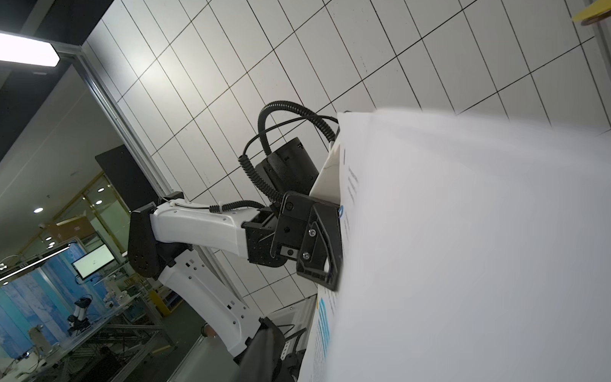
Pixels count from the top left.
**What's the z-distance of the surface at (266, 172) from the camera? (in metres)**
about 0.303 m

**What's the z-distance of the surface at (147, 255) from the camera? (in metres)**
about 0.420 m

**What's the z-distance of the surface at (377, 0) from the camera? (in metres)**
about 0.547 m

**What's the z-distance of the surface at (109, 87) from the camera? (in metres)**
about 0.741 m

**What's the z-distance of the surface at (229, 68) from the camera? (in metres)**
about 0.650 m

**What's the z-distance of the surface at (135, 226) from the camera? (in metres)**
about 0.410 m

